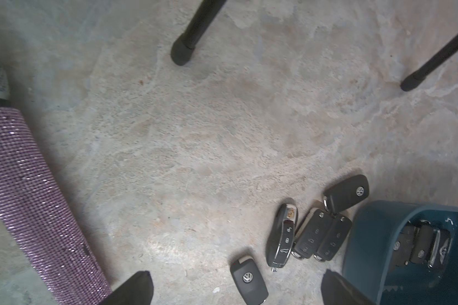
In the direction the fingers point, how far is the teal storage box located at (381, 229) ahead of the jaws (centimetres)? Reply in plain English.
11.0 cm.
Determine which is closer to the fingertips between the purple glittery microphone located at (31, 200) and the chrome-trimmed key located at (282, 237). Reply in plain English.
I'd say the chrome-trimmed key.
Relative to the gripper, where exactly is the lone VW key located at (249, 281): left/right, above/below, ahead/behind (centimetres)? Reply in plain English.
Shift 1.4 cm to the right, 12.3 cm down and 8.2 cm forward.
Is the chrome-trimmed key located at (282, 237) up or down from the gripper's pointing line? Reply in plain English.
In the tool frame, pointing straight at the chrome-trimmed key located at (282, 237) requires the gripper to move down.
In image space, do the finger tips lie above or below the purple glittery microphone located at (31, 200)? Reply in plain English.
The finger tips appear below the purple glittery microphone located at (31, 200) in the image.
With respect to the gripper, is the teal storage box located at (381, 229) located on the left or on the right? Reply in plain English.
Right!
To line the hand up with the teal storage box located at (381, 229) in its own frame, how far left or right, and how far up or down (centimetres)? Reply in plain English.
In the end effector's frame, pointing the fingers straight at the teal storage box located at (381, 229) calls for a shift of 17.5 cm to the right and 7.0 cm down.
